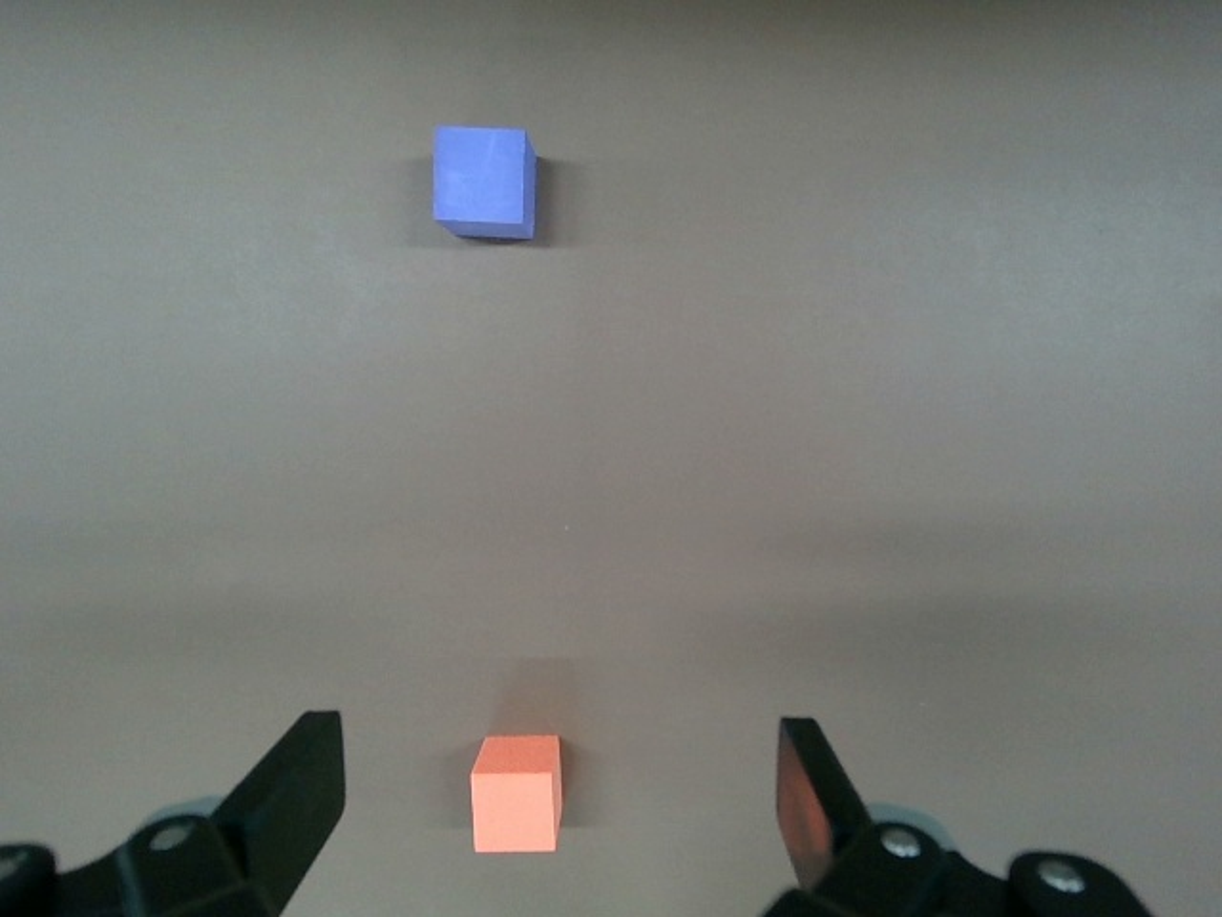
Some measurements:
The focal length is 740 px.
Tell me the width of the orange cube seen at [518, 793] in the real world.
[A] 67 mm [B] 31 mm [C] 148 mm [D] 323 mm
[A]
